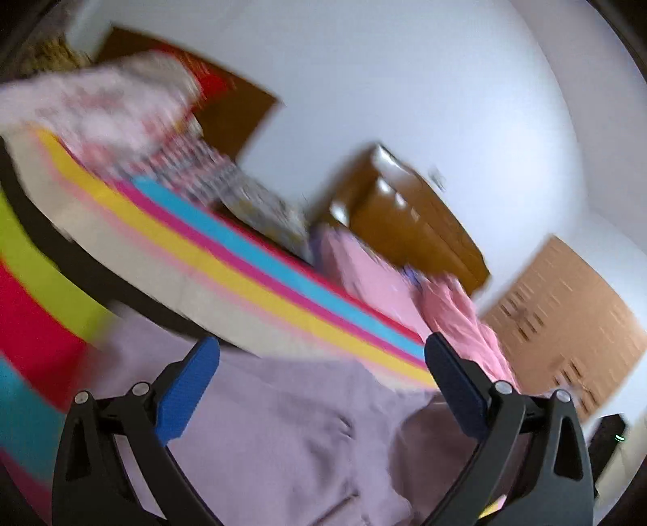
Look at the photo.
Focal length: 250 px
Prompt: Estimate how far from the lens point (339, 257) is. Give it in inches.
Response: 47

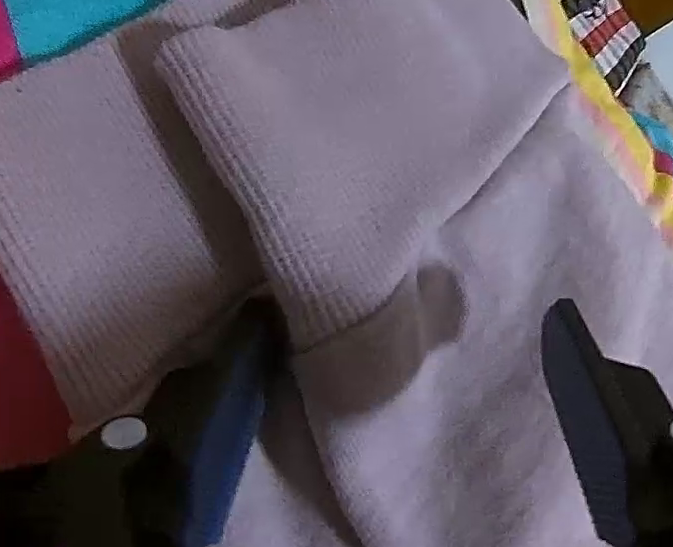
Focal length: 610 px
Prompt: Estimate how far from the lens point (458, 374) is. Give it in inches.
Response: 5

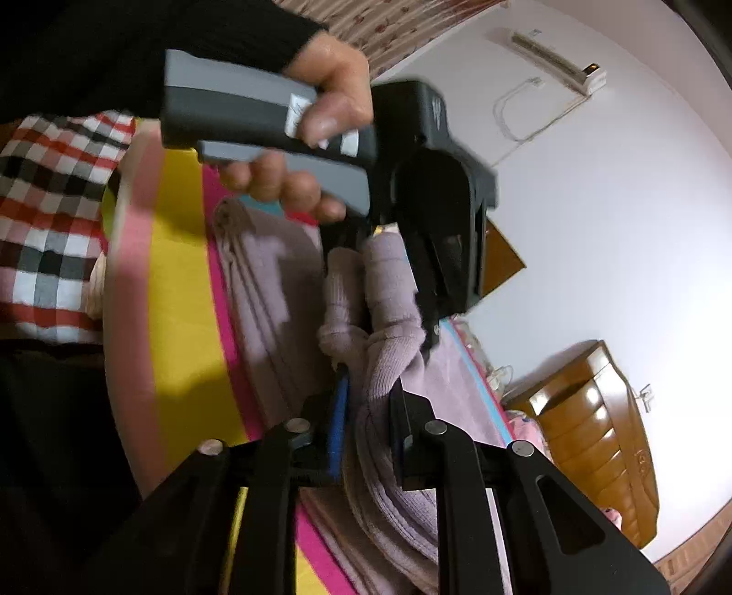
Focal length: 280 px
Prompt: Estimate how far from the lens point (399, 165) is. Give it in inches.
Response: 5

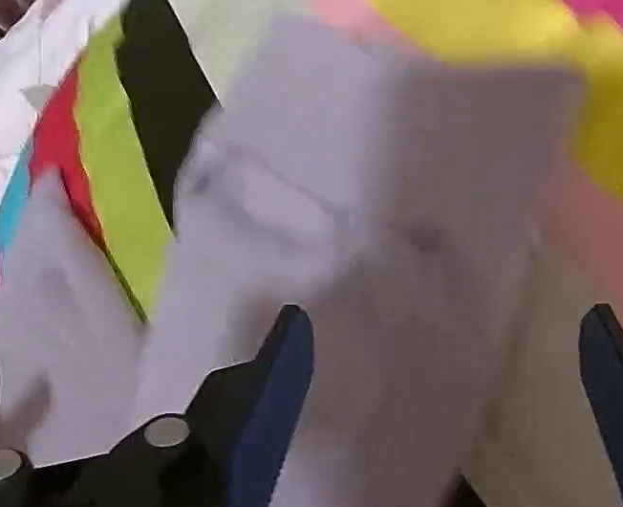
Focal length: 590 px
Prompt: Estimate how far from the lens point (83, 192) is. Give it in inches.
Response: 12

